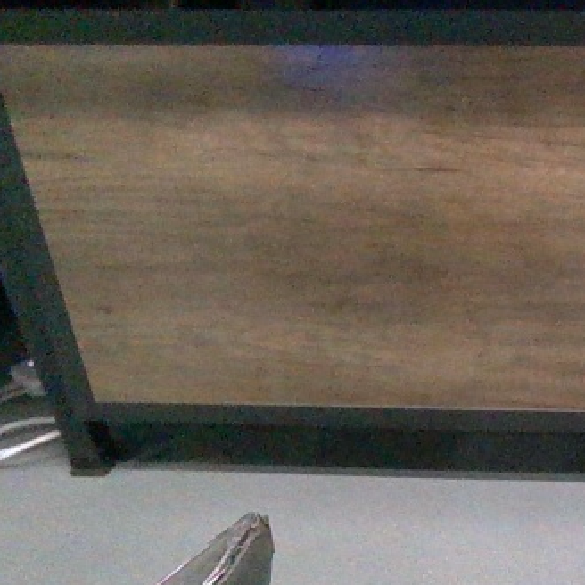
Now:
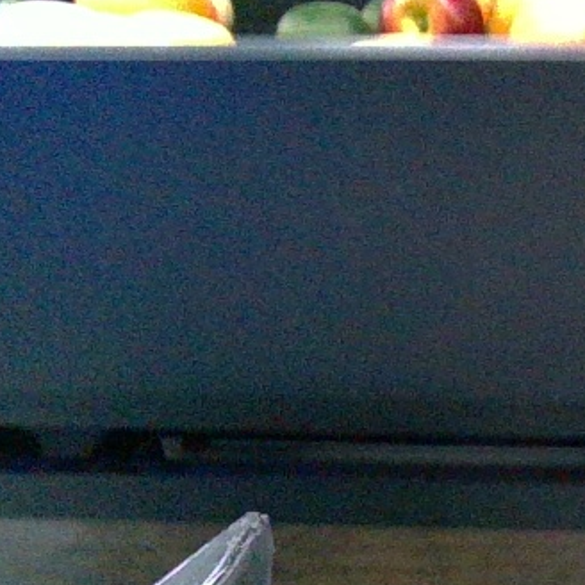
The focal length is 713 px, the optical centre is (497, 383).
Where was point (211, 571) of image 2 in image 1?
on the gripper
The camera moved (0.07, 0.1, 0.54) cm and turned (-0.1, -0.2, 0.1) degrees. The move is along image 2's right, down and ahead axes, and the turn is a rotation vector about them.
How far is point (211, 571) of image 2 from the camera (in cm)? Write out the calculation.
Same point in image 1: it moves with the camera, so can't triangulate
Depth ≈ 8.3 cm
